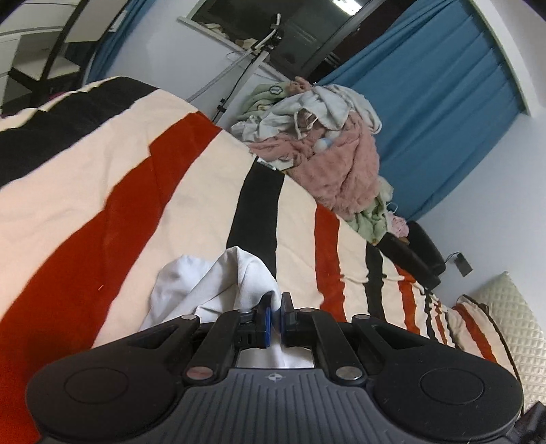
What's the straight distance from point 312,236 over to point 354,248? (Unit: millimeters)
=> 180
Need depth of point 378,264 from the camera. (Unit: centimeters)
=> 72.7
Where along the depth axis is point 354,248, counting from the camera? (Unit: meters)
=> 0.688
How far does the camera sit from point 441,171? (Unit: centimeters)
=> 165.8
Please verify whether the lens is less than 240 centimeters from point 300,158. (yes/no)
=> Yes.
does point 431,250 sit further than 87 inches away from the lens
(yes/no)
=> No.
